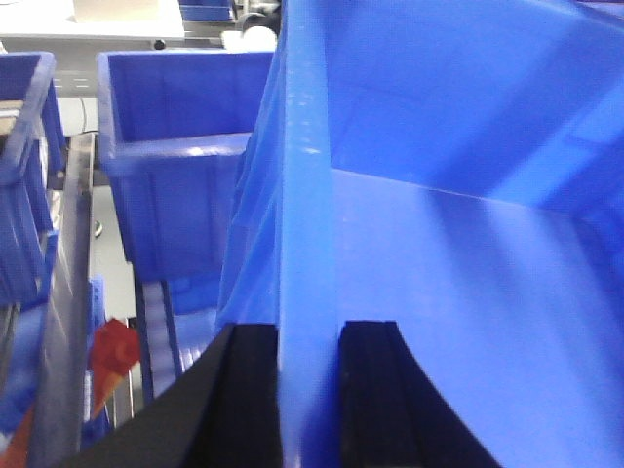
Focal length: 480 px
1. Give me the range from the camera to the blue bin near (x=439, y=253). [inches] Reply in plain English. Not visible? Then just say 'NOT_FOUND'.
Roughly 13.9 inches.
